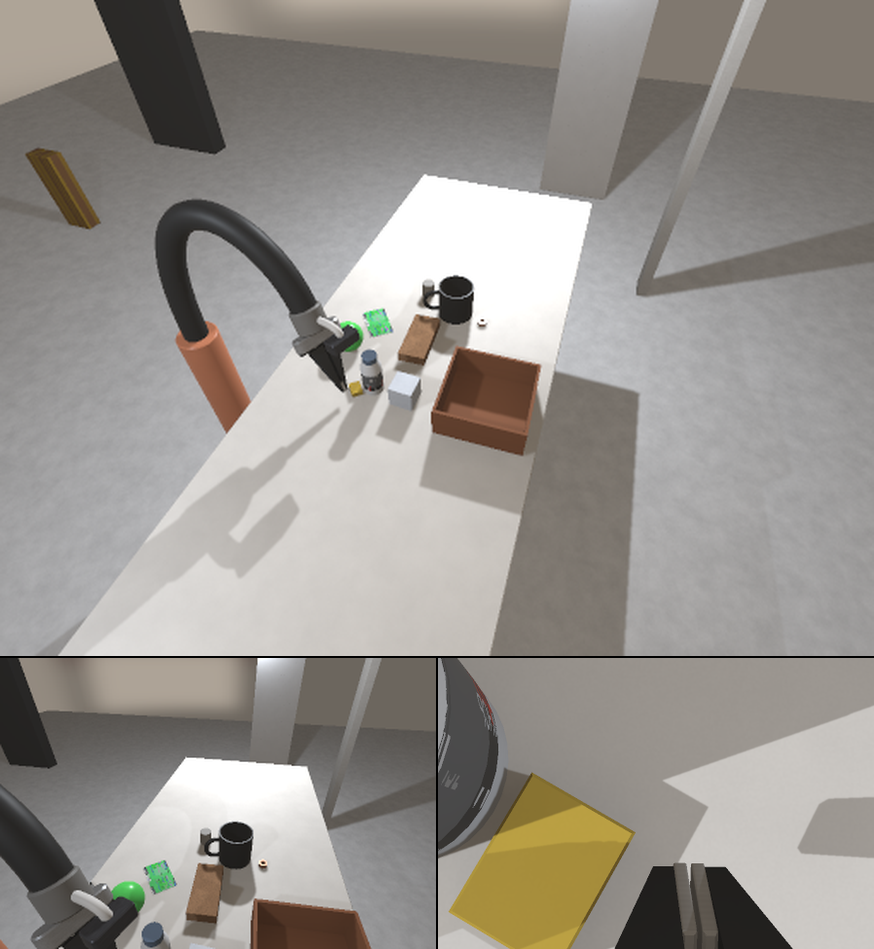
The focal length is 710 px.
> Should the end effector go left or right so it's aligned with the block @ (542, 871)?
Left.
